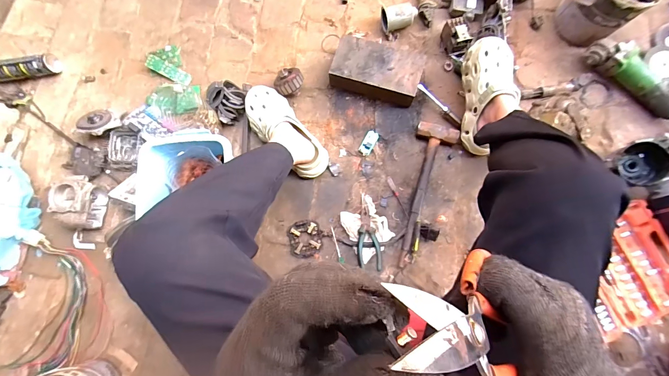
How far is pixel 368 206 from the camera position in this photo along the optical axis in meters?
0.774

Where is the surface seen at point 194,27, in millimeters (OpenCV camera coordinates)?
(-383, -439, 863)

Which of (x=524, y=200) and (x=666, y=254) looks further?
(x=666, y=254)

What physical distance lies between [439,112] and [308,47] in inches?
15.30

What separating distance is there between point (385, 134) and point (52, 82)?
90.4 cm

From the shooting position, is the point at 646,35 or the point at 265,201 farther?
the point at 646,35

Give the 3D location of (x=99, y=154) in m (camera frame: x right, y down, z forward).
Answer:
(-0.594, -0.085, 0.795)

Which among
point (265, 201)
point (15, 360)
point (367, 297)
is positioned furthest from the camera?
point (15, 360)

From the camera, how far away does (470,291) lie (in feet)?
0.639

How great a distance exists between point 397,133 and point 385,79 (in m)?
0.134

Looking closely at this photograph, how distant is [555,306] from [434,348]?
0.108 metres

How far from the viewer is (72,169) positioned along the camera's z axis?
32.20 inches

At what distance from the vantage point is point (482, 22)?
0.813 metres

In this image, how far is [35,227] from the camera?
0.788 metres

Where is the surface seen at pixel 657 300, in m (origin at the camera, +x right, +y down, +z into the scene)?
(0.711, 0.248, 0.696)

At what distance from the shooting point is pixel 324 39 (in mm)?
847

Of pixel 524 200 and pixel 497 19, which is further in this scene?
pixel 497 19

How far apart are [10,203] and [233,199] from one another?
653 millimetres

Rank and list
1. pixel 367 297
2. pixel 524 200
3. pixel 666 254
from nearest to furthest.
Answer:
pixel 367 297 < pixel 524 200 < pixel 666 254

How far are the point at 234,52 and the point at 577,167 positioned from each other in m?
0.818

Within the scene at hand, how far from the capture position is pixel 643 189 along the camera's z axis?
68.7 centimetres

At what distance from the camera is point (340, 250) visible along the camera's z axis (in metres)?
0.759

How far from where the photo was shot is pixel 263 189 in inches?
22.60
